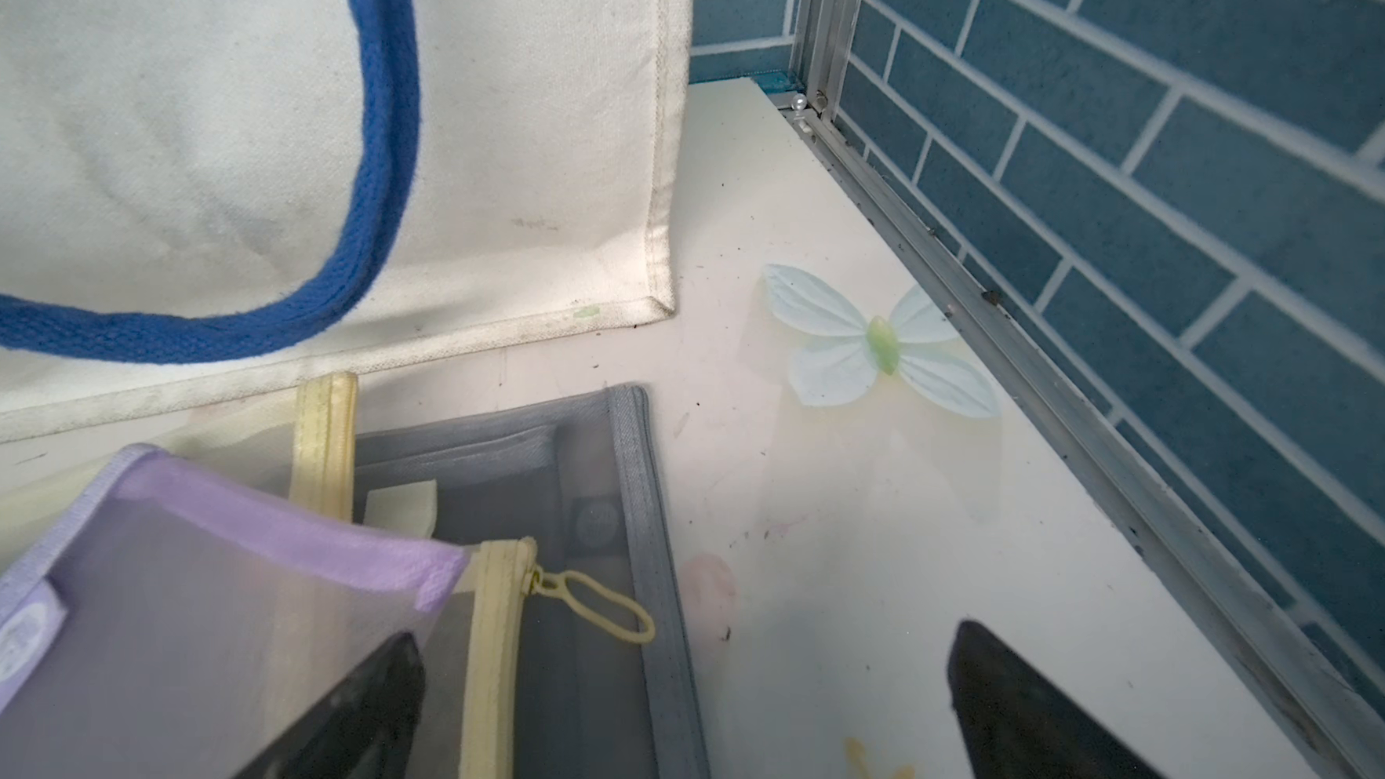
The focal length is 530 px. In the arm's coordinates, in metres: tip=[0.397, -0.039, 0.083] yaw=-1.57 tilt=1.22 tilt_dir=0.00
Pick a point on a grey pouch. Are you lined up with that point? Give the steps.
Grey pouch: at (603, 511)
Where the gripper would land, going straight down: (673, 728)
Gap right in the image ≈ -0.025 m
Gap up in the image ≈ 0.060 m
Image right, in the arm's axes = (cos(yaw), sin(yaw)) = (cos(-1.57), sin(-1.57)) = (0.001, -1.000)
Image up, in the arm's axes = (-sin(yaw), cos(yaw)) = (1.000, 0.001)
Move = gap right · image right + gap up · image up = -0.025 · (0.001, -1.000) + 0.060 · (1.000, 0.001) = (0.060, 0.025) m
New position = tip + move = (0.397, -0.039) + (0.060, 0.025) = (0.457, -0.014) m
Length of the move = √(0.060² + 0.025²) = 0.065 m
Lined up (within 0.02 m)? 0.065 ≥ 0.02, so no
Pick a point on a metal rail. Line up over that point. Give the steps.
Metal rail: at (1054, 428)
Where the gripper would land, going straight down: (673, 728)
Gap right in the image ≈ 0.166 m
Gap up in the image ≈ 0.106 m
Image right, in the arm's axes = (cos(yaw), sin(yaw)) = (cos(-1.57), sin(-1.57)) = (0.001, -1.000)
Image up, in the arm's axes = (-sin(yaw), cos(yaw)) = (1.000, 0.001)
Move = gap right · image right + gap up · image up = 0.166 · (0.001, -1.000) + 0.106 · (1.000, 0.001) = (0.106, -0.166) m
New position = tip + move = (0.397, -0.039) + (0.106, -0.166) = (0.503, -0.205) m
Length of the move = √(0.106² + (-0.166)²) = 0.197 m
Already lined up (within 0.02 m)? 0.197 ≥ 0.02, so no
